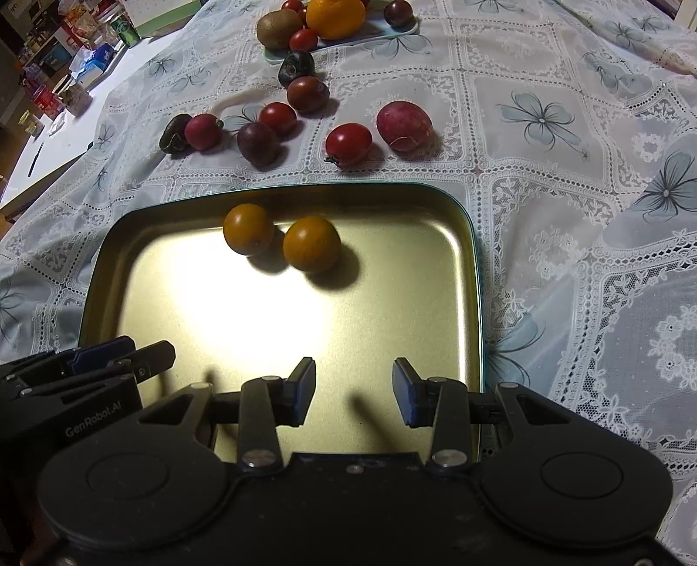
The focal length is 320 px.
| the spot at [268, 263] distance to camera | 24 cm |
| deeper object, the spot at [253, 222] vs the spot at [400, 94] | The spot at [400, 94] |
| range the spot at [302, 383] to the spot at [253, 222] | 14 cm |
